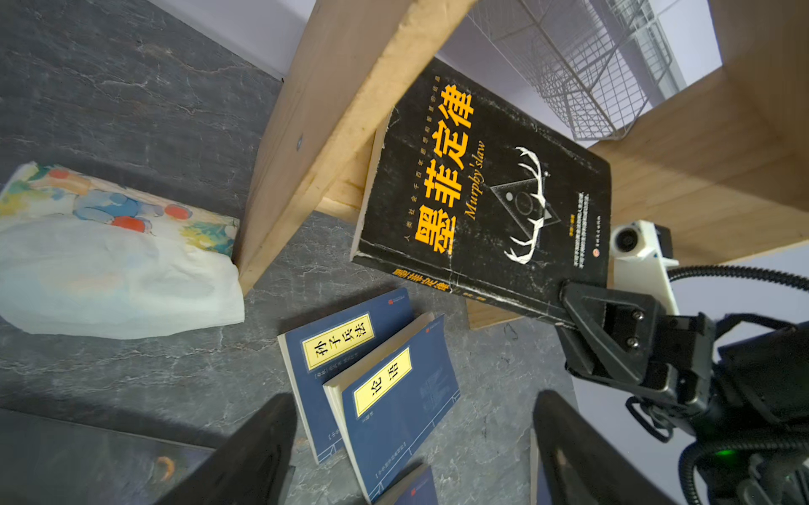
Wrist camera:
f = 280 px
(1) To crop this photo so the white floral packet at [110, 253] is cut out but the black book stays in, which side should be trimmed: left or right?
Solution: left
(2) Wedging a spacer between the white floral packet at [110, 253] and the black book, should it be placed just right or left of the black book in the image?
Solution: left
